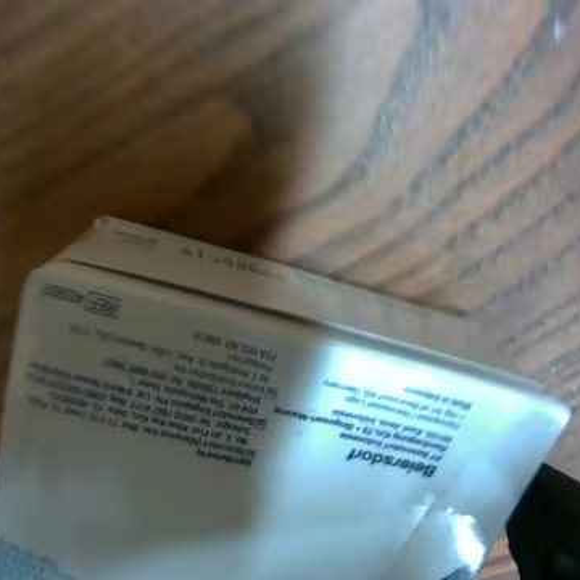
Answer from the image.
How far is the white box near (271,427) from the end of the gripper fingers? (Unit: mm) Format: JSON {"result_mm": 24}
